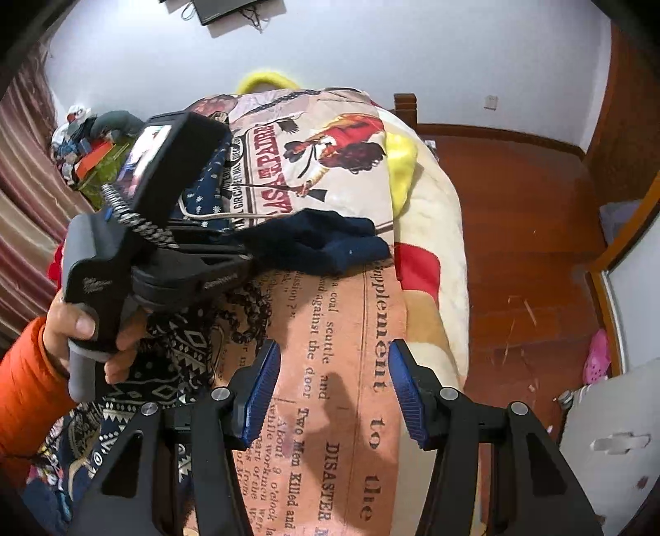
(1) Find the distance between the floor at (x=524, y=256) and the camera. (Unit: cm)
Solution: ~78.2 cm
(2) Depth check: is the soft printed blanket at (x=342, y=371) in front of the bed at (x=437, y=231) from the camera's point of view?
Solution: yes
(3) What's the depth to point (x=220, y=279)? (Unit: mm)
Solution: ~140 mm
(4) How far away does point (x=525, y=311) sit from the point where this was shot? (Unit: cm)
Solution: ~68.5 cm
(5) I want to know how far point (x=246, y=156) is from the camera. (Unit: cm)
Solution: ~36.4 cm
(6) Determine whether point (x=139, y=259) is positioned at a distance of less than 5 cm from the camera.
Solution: no
